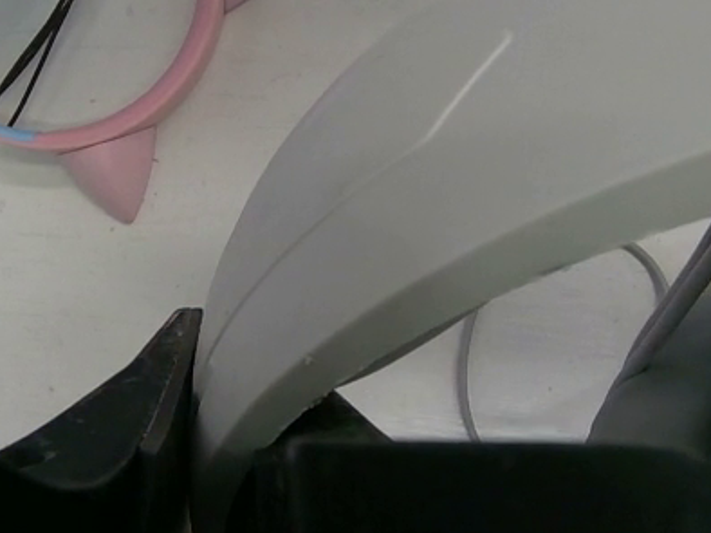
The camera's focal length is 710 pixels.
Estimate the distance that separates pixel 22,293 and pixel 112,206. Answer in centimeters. approx 7.2 cm
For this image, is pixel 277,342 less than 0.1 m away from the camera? yep
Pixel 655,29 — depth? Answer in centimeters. 6.8 cm from the camera.
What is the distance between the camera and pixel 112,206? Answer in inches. It's about 14.0 in away.
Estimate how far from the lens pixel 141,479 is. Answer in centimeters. Estimated at 7.0 cm.
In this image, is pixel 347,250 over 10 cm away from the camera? nope
